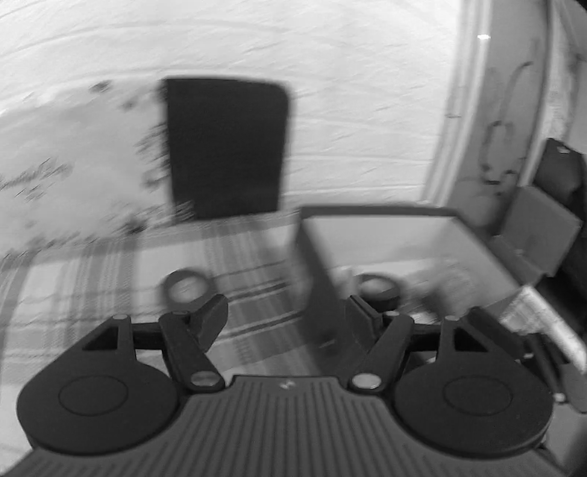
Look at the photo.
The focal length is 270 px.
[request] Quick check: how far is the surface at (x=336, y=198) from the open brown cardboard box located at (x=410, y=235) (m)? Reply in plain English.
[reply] It comes to 0.225 m.
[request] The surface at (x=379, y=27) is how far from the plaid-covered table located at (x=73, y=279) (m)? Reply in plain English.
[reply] About 0.653 m apart.
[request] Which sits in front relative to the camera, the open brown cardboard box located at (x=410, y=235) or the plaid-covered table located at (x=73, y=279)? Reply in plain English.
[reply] The plaid-covered table is in front.
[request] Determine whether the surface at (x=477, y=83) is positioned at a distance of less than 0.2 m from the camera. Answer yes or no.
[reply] no
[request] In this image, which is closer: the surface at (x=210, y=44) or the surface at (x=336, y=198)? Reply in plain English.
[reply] The surface at (x=210, y=44), I think.
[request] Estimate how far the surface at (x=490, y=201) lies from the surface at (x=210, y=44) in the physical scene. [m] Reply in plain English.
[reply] About 1.137 m.
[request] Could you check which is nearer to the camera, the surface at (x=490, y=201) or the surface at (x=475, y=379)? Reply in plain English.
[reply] the surface at (x=475, y=379)
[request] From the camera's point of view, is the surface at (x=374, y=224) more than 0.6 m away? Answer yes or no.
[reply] no
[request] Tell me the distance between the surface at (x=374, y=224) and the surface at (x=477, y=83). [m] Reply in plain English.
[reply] Approximately 0.547 m.
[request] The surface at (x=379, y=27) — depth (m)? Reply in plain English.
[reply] 0.387 m, roughly.
